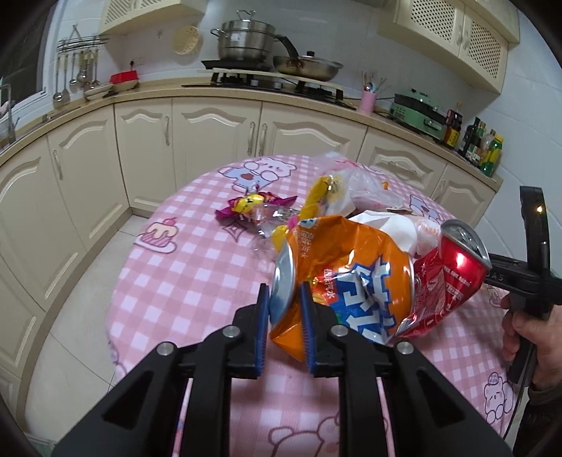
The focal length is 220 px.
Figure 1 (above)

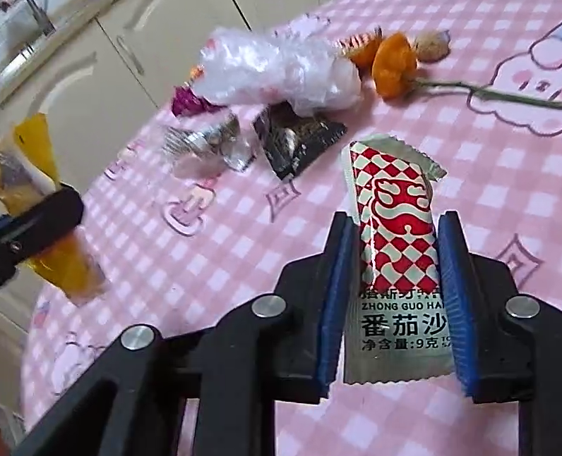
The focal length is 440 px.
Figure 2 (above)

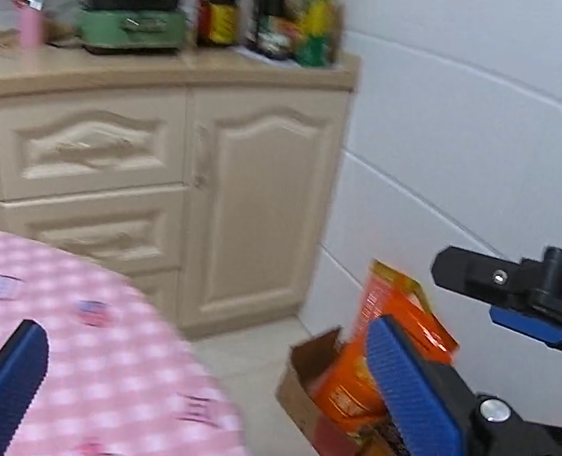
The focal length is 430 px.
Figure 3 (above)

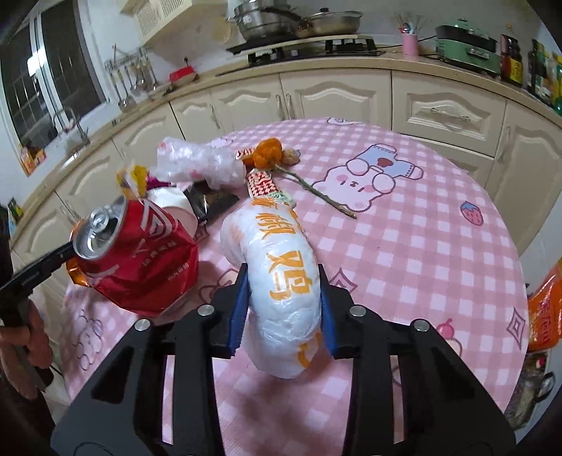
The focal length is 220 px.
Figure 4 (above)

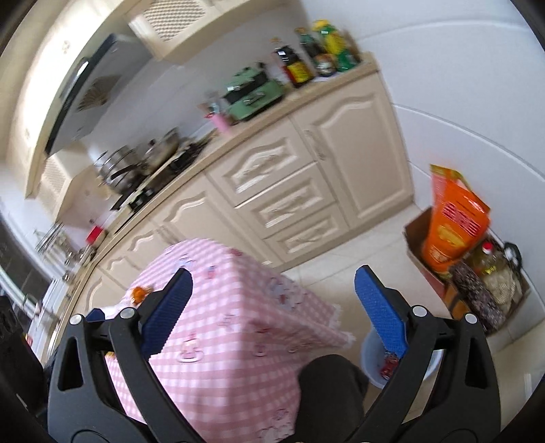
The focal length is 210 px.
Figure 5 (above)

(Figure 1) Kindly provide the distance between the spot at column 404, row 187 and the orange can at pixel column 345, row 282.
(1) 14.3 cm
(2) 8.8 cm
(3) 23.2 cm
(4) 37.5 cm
(4) 37.5 cm
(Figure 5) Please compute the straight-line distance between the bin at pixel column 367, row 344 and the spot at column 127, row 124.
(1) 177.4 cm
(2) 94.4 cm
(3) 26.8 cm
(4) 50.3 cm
(1) 177.4 cm
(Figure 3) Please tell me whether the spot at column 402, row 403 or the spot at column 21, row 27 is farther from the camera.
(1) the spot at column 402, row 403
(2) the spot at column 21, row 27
(2) the spot at column 21, row 27
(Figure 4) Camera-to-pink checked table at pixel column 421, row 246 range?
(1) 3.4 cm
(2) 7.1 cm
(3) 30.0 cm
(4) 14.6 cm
(4) 14.6 cm
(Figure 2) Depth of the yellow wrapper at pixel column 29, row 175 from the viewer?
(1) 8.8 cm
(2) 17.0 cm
(2) 17.0 cm
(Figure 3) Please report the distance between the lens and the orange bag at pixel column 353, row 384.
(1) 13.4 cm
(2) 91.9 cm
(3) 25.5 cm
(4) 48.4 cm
(2) 91.9 cm
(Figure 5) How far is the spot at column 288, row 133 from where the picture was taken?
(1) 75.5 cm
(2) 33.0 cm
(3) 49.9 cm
(1) 75.5 cm
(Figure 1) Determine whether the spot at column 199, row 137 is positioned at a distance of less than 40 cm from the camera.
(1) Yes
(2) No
(2) No
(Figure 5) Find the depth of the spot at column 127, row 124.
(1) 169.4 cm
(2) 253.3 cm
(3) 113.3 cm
(3) 113.3 cm
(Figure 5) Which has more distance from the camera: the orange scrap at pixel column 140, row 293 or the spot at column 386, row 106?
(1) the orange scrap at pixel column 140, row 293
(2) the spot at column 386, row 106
(2) the spot at column 386, row 106
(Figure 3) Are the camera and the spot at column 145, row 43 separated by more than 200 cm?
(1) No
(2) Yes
(1) No
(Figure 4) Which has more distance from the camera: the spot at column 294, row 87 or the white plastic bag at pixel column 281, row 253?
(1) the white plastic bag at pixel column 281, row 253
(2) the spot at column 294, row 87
(2) the spot at column 294, row 87
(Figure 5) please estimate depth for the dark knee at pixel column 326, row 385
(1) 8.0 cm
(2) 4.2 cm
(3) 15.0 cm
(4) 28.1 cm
(4) 28.1 cm
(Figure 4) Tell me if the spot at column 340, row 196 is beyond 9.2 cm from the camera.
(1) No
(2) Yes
(2) Yes
